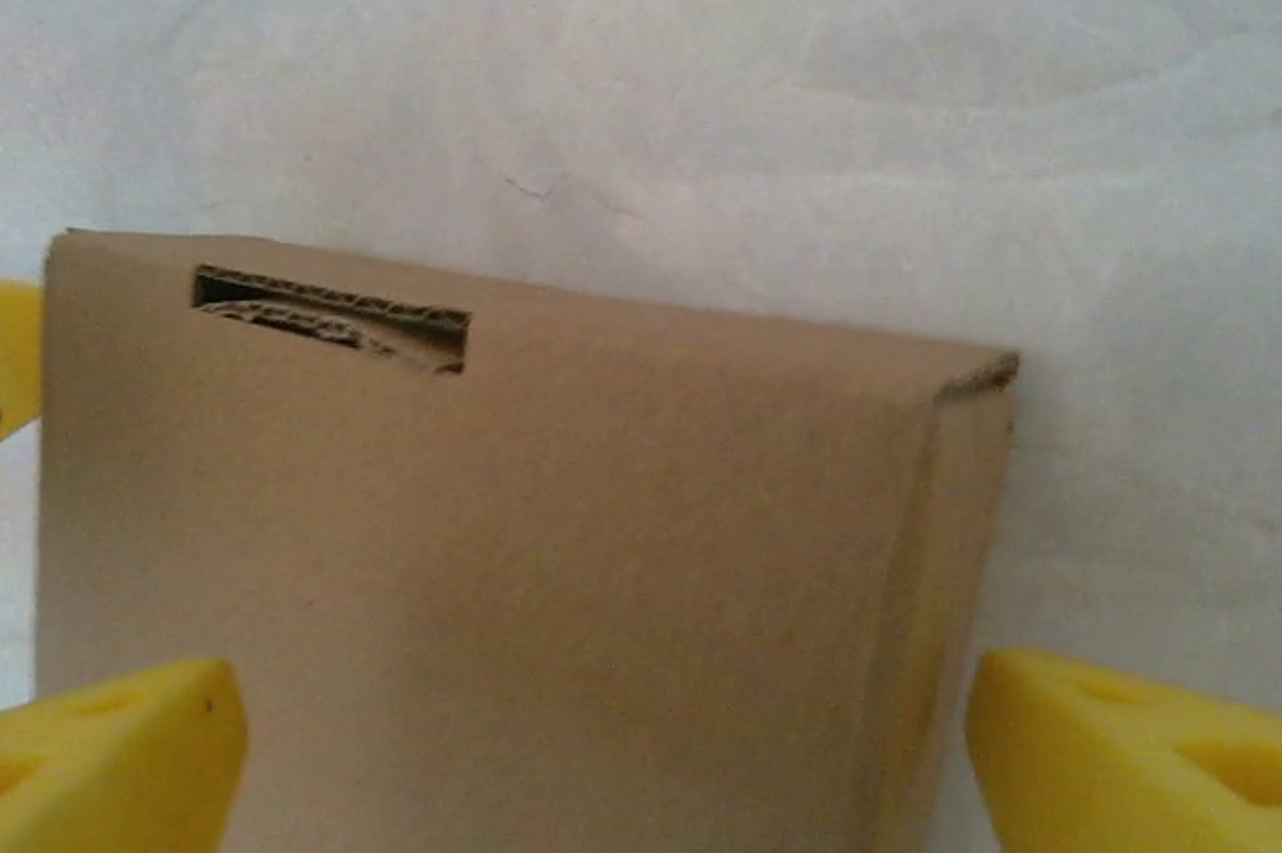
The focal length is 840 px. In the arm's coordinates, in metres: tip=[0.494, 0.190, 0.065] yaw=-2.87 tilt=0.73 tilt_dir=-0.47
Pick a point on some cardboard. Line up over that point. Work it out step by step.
Cardboard: pixel (583, 587)
Spot straight below the gripper: (619, 688)
Gap right in the image ≈ -0.003 m
Gap up in the image ≈ 0.011 m
Image right, in the arm's axes = (cos(yaw), sin(yaw)) = (cos(-2.87), sin(-2.87)) = (-0.963, -0.268)
Image up, in the arm's axes = (-sin(yaw), cos(yaw)) = (0.268, -0.963)
Move = gap right · image right + gap up · image up = -0.003 · (-0.963, -0.268) + 0.011 · (0.268, -0.963) = (0.006, -0.010) m
Target = tip + move = (0.494, 0.190) + (0.006, -0.010) = (0.500, 0.180) m
Length of the move = √(0.006² + (-0.010)²) = 0.012 m
Lined up before moving (within 0.02 m)? 0.012 < 0.02, so yes
